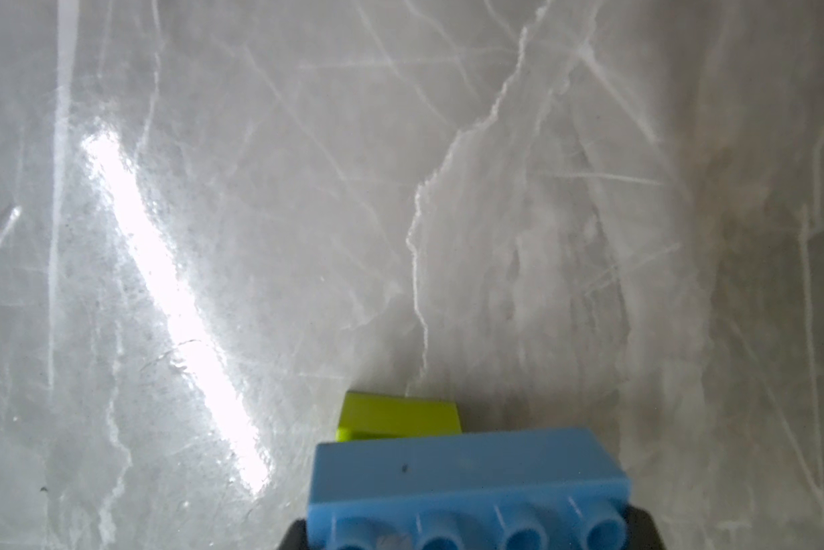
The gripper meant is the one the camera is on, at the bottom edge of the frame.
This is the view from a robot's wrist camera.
Depth aside, aligning with the blue brick seen at x=469, y=474 needs a move of 0.4 inches to the right and 0.7 inches up.
Only counting the approach direction, the lime brick seen at x=398, y=414 is forward of the fingertip plane by 1.2 inches.
The up/down move of the end effector in its own frame that lines it up with the lime brick seen at x=398, y=414 is 0.3 inches up.
